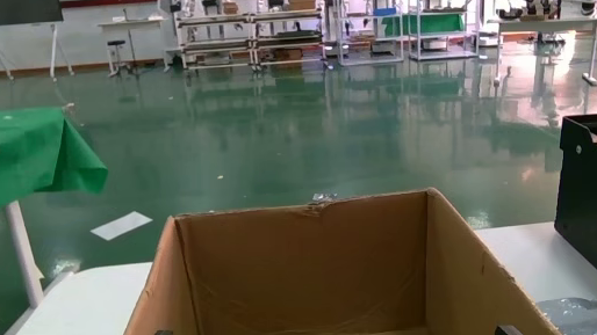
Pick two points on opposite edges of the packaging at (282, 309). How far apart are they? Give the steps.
Real size ≈ 24.6 cm
Opposite edges: (133, 310), (535, 308)
Apparent size = √((535 − 133)² + (310 − 308)²) = 402 px
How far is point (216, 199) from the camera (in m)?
2.767
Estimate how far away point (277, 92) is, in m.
5.349
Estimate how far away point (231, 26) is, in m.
6.640
